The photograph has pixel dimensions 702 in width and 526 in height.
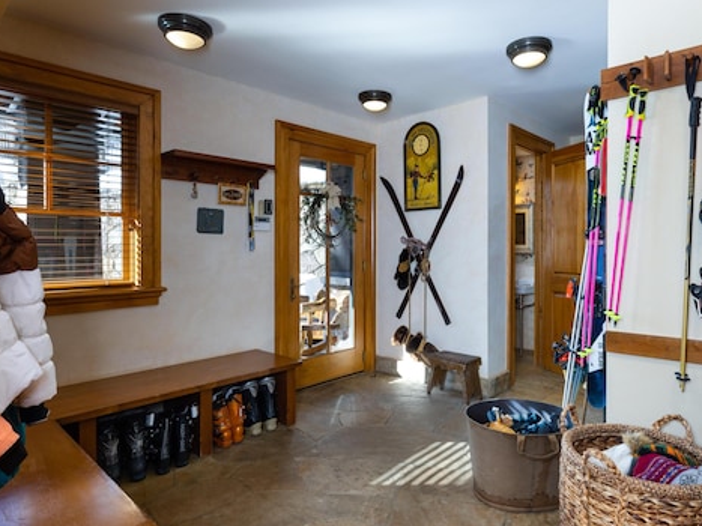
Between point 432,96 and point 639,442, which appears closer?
point 639,442

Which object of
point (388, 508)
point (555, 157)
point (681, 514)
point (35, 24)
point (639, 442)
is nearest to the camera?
point (681, 514)

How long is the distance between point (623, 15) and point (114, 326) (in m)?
3.10

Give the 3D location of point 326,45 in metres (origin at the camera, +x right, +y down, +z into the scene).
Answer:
(-0.14, -1.29, 2.92)

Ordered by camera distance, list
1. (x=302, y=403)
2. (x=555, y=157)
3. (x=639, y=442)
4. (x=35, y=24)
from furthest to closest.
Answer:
(x=555, y=157) > (x=302, y=403) > (x=35, y=24) > (x=639, y=442)

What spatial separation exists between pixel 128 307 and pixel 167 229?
1.79 ft

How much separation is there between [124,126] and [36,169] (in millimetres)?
568

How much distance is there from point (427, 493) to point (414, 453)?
0.47 metres

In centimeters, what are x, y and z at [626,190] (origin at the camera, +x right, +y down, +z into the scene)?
(114, -30, 195)

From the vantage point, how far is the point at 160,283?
3.12 meters

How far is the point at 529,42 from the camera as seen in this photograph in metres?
2.75

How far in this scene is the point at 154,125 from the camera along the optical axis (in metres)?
3.11

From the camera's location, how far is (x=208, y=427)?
279cm

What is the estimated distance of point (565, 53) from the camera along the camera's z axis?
2.94 m

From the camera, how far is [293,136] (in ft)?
12.8

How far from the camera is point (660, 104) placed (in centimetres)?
194

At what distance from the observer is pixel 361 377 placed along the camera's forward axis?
14.2 ft

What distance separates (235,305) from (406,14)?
2.19 meters

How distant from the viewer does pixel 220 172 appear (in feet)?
11.1

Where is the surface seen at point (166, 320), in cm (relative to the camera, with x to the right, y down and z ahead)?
(-119, 38, 316)

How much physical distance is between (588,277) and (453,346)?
76.9 inches

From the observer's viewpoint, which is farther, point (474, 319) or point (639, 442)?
point (474, 319)

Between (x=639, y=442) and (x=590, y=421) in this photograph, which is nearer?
(x=639, y=442)
